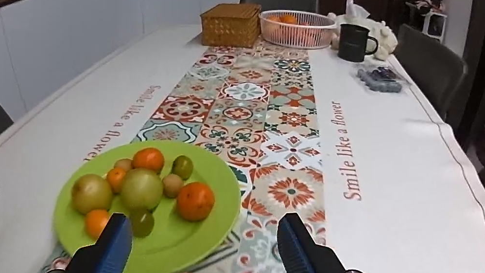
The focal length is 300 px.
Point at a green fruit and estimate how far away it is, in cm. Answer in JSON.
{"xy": [142, 186], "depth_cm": 31.8}
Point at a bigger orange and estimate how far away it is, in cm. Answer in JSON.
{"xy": [196, 199], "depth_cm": 30.8}
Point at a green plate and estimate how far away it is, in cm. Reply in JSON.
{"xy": [177, 243], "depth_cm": 29.5}
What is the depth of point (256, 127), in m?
0.49
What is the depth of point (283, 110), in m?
0.53
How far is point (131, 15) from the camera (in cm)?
182.5
